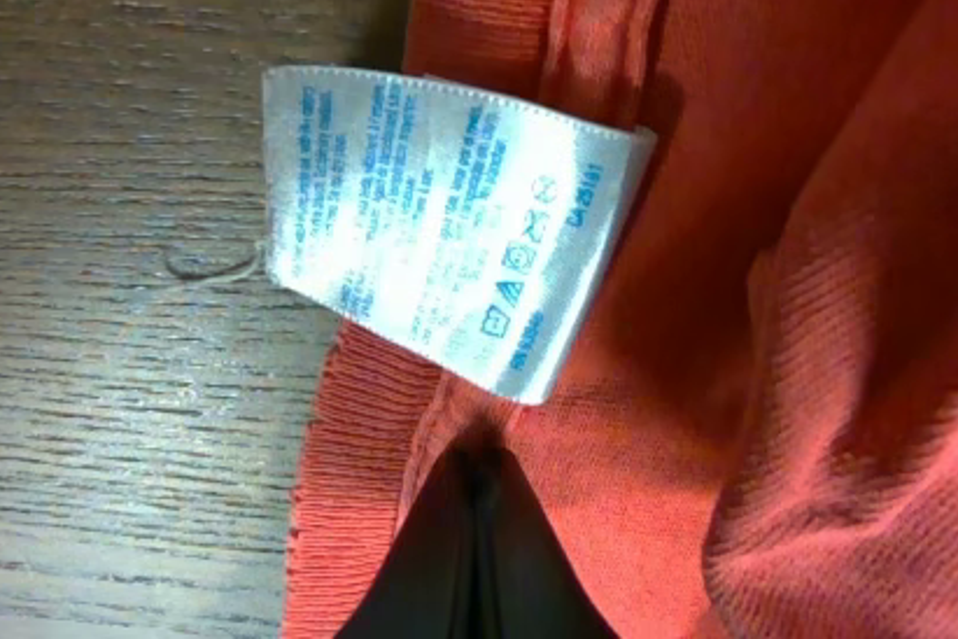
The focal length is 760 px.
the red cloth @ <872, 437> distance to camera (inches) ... 3.2
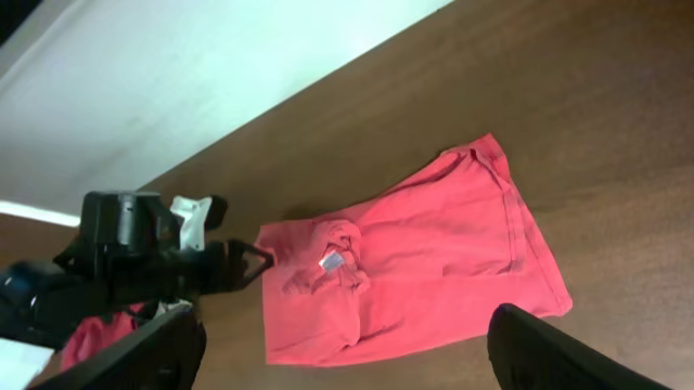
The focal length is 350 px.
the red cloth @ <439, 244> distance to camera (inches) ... 20.4
